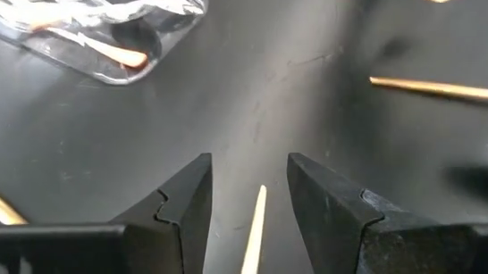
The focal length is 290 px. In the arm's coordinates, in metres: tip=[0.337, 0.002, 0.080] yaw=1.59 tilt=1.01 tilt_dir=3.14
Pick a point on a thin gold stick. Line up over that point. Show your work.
Thin gold stick: at (252, 255)
Where the gripper would land: (238, 231)
Offset right in the picture ~ 0.008 m
Offset up in the picture ~ -0.014 m
Picture right, in the arm's axes = (cos(yaw), sin(yaw)) = (cos(1.59), sin(1.59)) = (-0.019, 1.000)
Picture up, in the arm's axes = (-sin(yaw), cos(yaw)) = (-1.000, -0.019)
Move = offset right * picture right + offset up * picture up = 0.008 * (-0.019, 1.000) + (-0.014) * (-1.000, -0.019) = (0.014, 0.008) m
Goal = tip + move = (0.337, 0.002) + (0.014, 0.008) = (0.351, 0.010) m
Distance to move = sqrt(0.014**2 + 0.008**2) = 0.016 m
Already lined up (within 0.02 m)? 0.016 < 0.02, so yes
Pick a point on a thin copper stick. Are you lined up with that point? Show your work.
Thin copper stick: at (452, 90)
Where the gripper would land: (238, 231)
Offset right in the picture ~ 0.184 m
Offset up in the picture ~ 0.113 m
Picture right, in the arm's axes = (cos(yaw), sin(yaw)) = (cos(1.59), sin(1.59)) = (-0.019, 1.000)
Picture up, in the arm's axes = (-sin(yaw), cos(yaw)) = (-1.000, -0.019)
Move = offset right * picture right + offset up * picture up = 0.184 * (-0.019, 1.000) + 0.113 * (-1.000, -0.019) = (-0.116, 0.182) m
Goal = tip + move = (0.337, 0.002) + (-0.116, 0.182) = (0.221, 0.184) m
Distance to move = sqrt((-0.116)**2 + 0.182**2) = 0.216 m
Lined up (within 0.02 m)? 0.216 >= 0.02, so no
